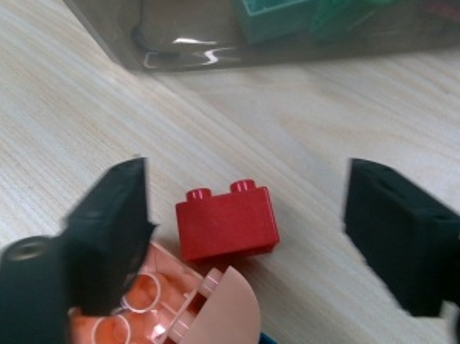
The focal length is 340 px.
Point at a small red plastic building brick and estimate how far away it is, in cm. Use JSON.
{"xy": [226, 222], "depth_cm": 10.9}
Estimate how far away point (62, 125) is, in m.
0.164
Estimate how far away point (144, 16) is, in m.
0.181
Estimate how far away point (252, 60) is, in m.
0.167
